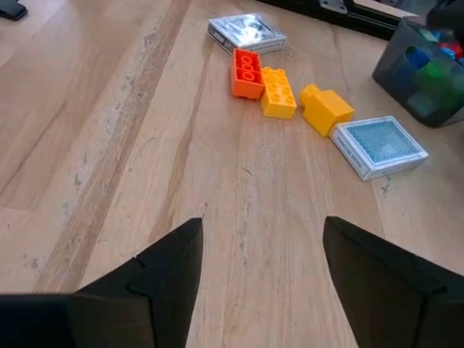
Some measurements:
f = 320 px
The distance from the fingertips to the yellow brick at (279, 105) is 244 mm.
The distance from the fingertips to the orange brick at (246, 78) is 262 mm.
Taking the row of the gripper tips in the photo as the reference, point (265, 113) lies above it.
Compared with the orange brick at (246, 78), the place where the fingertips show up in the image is lower.
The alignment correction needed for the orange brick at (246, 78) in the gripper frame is 4 mm to the right and 35 mm up.
